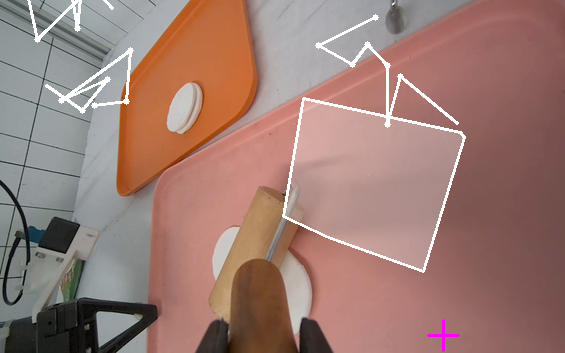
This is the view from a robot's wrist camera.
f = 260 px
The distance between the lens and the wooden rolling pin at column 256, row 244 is 17.0 cm.
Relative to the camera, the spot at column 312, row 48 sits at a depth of 22.7 cm.
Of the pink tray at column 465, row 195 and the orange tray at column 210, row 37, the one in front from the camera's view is the pink tray.
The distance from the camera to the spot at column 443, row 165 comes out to 15.3 cm.
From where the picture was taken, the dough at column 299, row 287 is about 18.5 cm away.
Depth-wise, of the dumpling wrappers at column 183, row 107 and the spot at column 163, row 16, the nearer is the dumpling wrappers at column 183, row 107.
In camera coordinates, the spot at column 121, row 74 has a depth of 52.3 cm.
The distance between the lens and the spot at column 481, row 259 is 13.5 cm.
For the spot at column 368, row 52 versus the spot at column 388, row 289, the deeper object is the spot at column 368, row 52.
